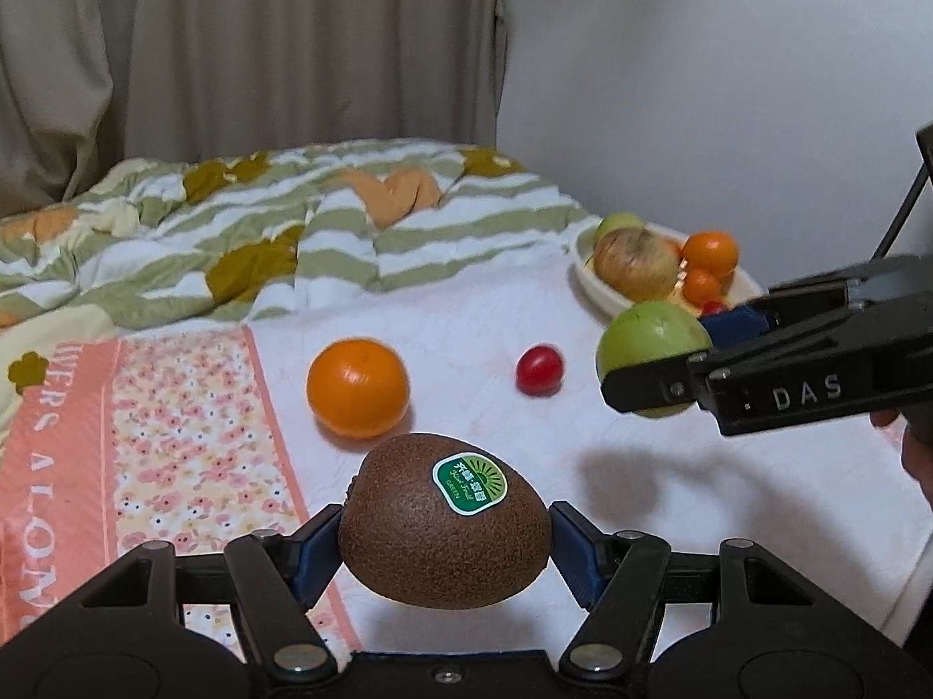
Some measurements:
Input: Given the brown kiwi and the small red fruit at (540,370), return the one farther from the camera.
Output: the small red fruit
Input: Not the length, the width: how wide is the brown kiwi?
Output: 5.8cm
